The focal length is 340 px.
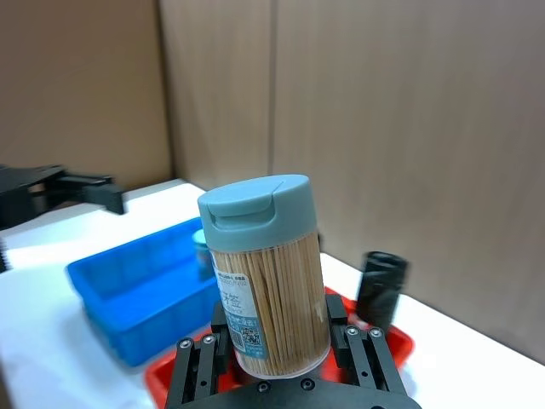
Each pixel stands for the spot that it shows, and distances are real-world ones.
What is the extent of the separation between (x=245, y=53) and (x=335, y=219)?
0.361 metres

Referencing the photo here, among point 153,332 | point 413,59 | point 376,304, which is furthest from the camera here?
point 413,59

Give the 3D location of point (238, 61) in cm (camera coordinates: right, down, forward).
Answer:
(-6.4, -28.5, 66.5)

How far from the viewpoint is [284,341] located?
129mm

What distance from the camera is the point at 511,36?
1.180 ft

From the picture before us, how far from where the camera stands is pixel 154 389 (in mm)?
307

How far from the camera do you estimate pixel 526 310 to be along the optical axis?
0.428 meters

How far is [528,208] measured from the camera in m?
0.394

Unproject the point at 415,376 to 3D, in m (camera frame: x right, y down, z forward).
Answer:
(0.180, 0.212, 0.412)

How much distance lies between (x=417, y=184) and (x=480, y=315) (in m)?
0.207

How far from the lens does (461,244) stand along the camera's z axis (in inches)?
18.20

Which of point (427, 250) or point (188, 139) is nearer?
point (427, 250)

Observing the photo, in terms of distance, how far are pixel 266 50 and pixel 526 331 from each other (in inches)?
23.21

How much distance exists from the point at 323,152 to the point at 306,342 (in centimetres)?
48.3

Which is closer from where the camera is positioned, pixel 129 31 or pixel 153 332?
pixel 153 332

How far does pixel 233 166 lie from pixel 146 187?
1.000 ft

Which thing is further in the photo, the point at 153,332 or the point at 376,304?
the point at 153,332

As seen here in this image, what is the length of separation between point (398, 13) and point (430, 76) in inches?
3.69

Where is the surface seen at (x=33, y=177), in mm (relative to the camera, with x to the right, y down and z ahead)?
(-163, -19, 228)

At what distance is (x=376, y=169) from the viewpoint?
523 millimetres

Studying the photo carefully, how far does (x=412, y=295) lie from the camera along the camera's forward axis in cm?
54.2

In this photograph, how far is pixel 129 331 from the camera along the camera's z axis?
378 mm

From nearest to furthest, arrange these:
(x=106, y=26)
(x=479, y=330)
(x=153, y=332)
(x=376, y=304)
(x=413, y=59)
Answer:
(x=376, y=304)
(x=153, y=332)
(x=413, y=59)
(x=479, y=330)
(x=106, y=26)
